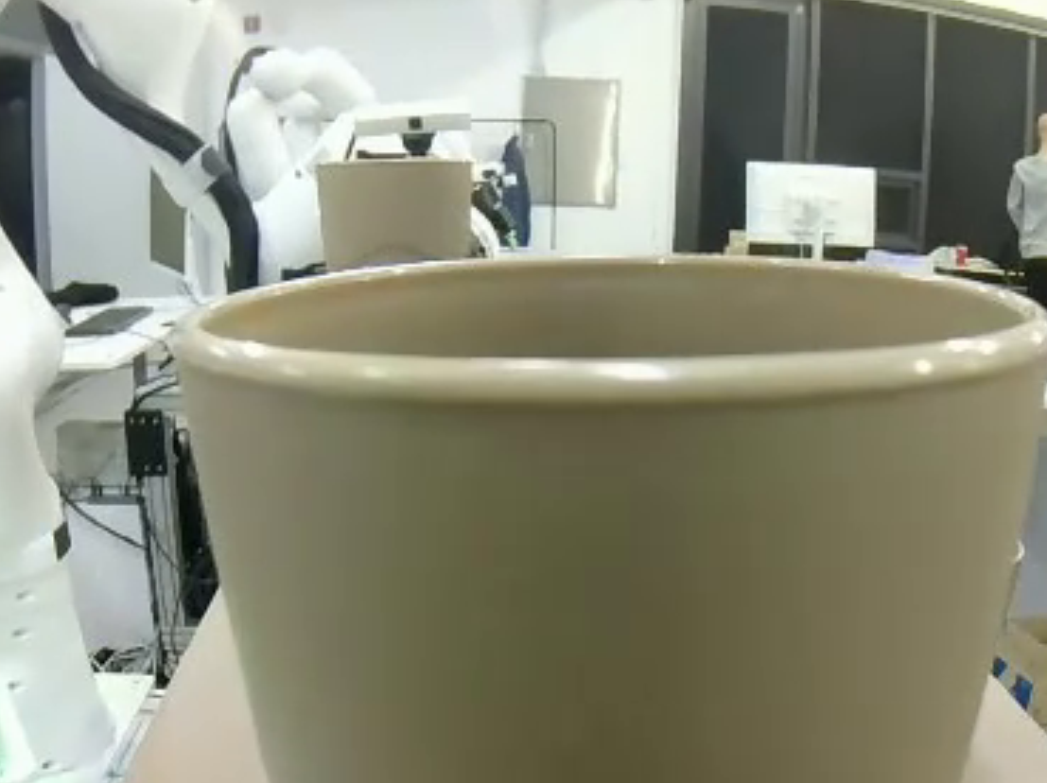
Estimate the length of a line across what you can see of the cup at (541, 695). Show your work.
True size ≈ 5.9 cm
Edge pixels: (251, 694), (980, 699)
Apparent size = √((980 - 251)² + (699 - 694)²) = 729 px
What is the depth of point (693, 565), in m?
0.061
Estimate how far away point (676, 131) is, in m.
5.386
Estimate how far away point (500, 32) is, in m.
5.171
